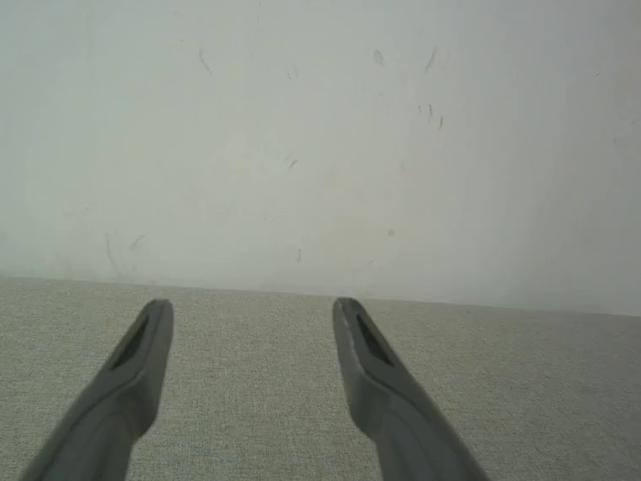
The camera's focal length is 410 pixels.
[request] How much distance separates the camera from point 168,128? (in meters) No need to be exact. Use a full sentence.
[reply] In camera coordinates, point 168,128 has a depth of 0.48 meters.
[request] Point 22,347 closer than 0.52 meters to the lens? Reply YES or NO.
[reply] YES.
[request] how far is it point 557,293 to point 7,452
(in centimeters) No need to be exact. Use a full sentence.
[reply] The segment joining point 557,293 and point 7,452 has a length of 74 centimeters.
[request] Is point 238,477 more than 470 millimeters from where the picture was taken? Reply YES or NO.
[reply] NO.
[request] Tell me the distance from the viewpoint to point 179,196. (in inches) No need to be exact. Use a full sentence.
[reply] From the viewpoint of this photo, point 179,196 is 20 inches away.
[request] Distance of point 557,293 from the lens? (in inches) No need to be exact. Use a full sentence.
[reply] The camera is separated from point 557,293 by 28 inches.
